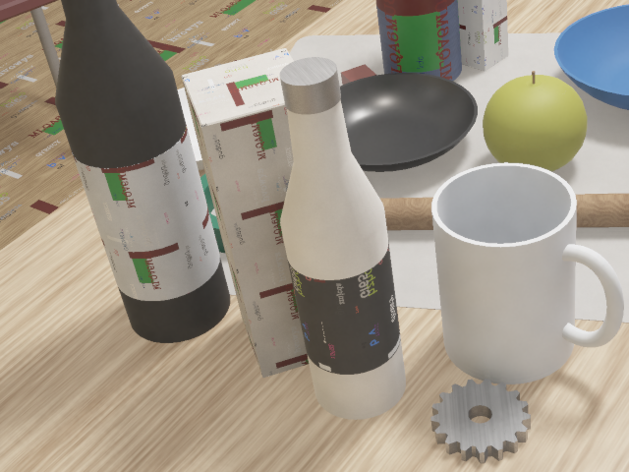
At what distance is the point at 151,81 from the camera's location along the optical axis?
24.25 inches

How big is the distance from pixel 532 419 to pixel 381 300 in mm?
122

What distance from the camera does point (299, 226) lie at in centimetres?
55.8

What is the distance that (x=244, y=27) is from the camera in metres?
2.773

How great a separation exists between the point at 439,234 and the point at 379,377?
0.313ft

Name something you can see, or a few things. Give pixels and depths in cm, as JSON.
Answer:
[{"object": "gear", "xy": [487, 434], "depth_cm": 60.0}, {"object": "bottle", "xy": [338, 254], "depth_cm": 55.7}]

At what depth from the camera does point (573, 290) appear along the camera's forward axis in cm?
62.7

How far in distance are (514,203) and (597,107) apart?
27.3cm

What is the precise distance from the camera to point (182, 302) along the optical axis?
699 mm

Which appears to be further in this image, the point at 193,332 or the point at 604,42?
the point at 604,42

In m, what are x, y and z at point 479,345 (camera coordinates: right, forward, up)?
(0.102, 0.630, -0.068)

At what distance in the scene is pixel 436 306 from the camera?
710mm

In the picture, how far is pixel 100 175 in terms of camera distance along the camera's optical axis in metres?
0.636

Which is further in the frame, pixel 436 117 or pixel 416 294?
pixel 436 117

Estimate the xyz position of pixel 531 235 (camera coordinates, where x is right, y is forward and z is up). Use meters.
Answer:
(0.142, 0.665, 0.000)

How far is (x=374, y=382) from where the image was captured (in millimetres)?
620

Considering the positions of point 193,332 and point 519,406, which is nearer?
point 519,406

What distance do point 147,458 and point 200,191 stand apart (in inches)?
7.03
